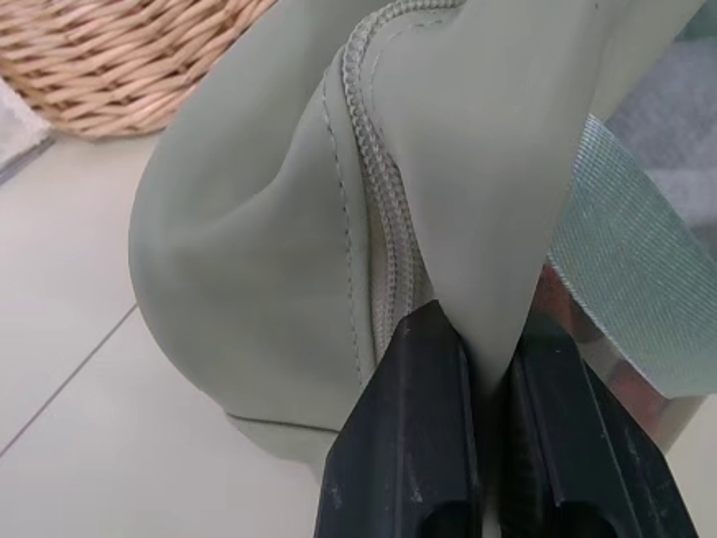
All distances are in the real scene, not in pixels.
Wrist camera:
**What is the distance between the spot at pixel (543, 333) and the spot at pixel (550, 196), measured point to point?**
~1.7 cm

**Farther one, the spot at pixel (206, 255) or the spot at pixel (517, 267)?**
the spot at pixel (206, 255)

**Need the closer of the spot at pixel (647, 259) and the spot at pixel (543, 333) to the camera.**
the spot at pixel (543, 333)

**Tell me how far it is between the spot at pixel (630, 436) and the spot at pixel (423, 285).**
~3.7 cm

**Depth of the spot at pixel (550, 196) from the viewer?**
~7.2 cm

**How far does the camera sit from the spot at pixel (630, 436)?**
~6.3 cm

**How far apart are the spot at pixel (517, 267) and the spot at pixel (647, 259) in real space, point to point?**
~3.8 cm

